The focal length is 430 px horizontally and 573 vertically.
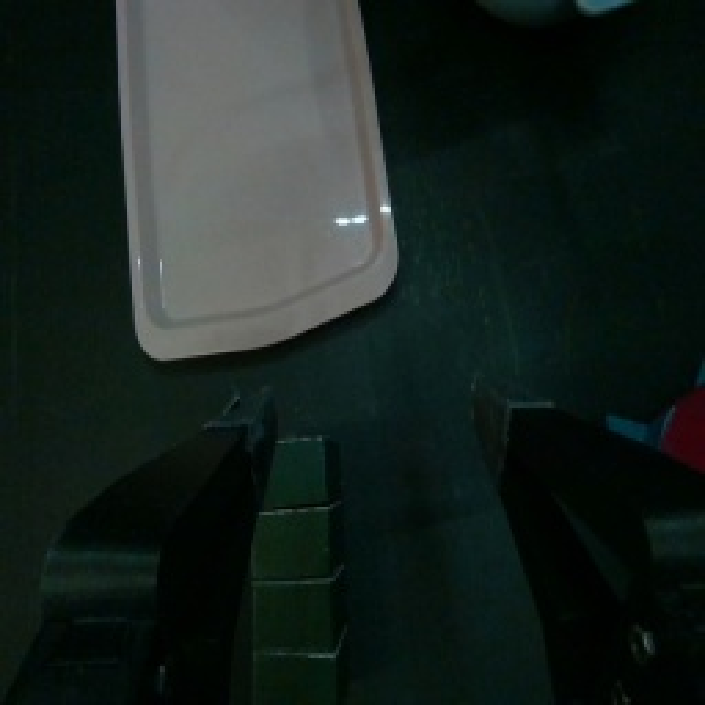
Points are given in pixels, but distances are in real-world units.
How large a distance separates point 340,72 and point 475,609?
240mm

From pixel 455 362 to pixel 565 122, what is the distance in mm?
123

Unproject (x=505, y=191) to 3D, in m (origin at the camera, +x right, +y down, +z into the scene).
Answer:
(0.086, -0.068, 0.241)

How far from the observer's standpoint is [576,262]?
228 mm

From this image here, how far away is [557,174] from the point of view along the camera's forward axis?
0.784 feet

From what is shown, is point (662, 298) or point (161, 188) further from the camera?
point (161, 188)

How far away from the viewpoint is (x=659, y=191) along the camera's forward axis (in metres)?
0.229

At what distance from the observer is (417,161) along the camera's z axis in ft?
0.828

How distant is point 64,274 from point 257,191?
0.130 meters

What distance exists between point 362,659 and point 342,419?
0.286 ft

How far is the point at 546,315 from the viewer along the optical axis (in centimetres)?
22.5

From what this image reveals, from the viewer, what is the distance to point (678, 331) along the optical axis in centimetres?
21.4

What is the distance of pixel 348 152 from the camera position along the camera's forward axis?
10.12 inches

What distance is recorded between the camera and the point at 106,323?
0.854 feet

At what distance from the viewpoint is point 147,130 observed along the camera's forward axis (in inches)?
11.06

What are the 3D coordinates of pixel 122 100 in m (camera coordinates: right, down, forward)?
(-0.153, -0.127, 0.286)

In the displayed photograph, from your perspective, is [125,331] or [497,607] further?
[125,331]

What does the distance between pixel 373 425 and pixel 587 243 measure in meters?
0.136

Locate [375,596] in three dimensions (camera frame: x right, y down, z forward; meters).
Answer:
(0.012, 0.089, 0.210)

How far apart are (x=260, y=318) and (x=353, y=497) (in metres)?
0.091
